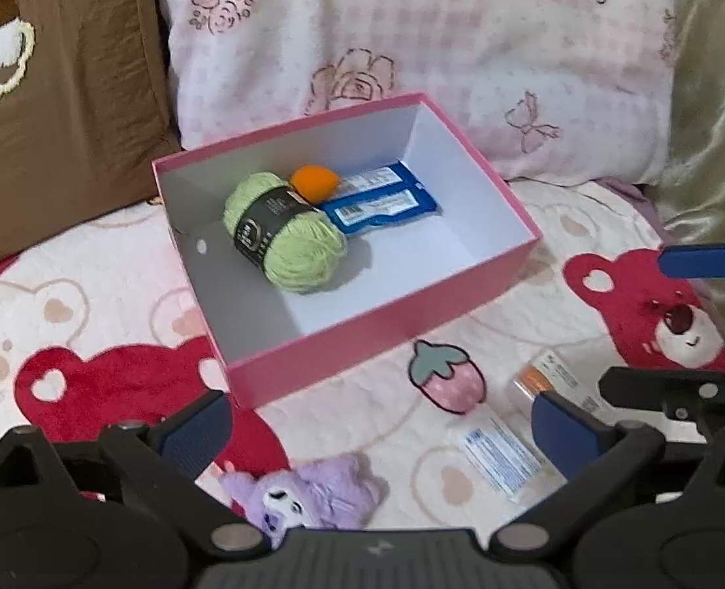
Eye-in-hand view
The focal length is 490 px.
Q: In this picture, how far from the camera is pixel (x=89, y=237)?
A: 0.448 meters
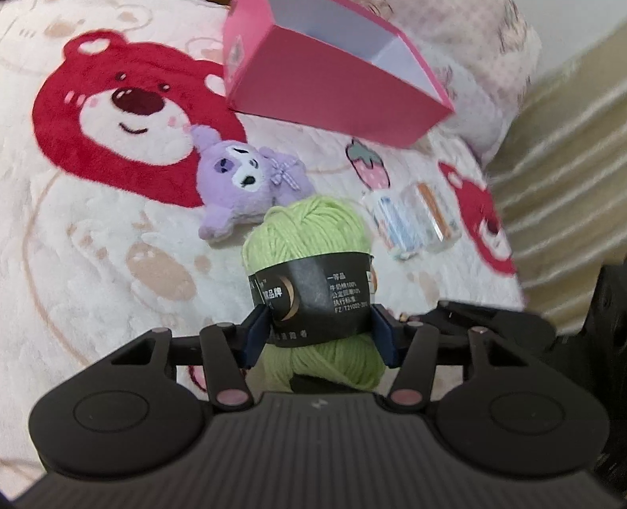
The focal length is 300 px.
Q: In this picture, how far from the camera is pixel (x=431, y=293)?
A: 0.318 meters
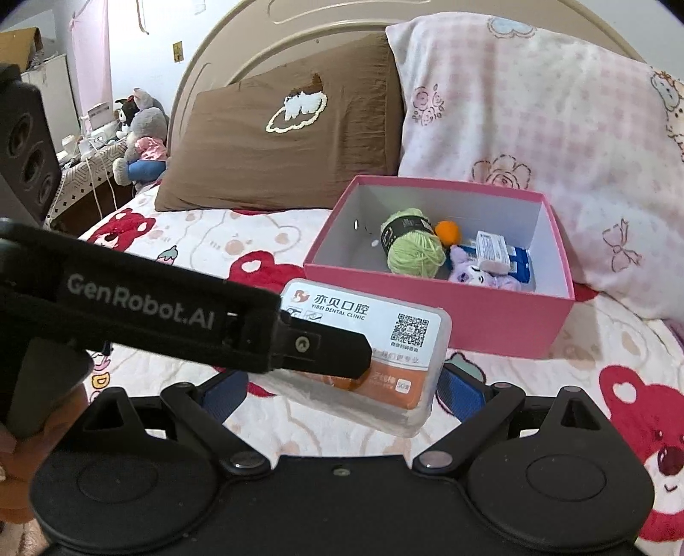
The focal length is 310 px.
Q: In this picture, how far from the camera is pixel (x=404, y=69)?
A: 0.445 meters
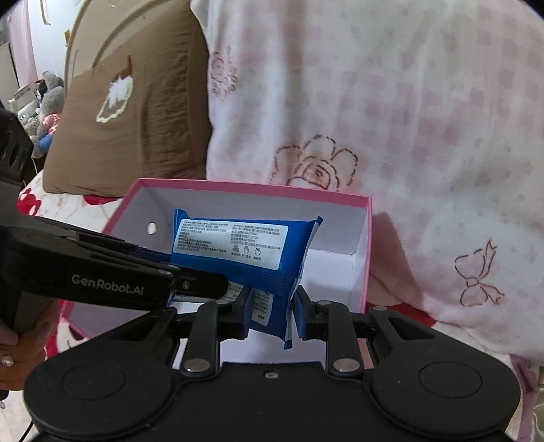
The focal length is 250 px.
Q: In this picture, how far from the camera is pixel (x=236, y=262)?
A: 0.143 meters
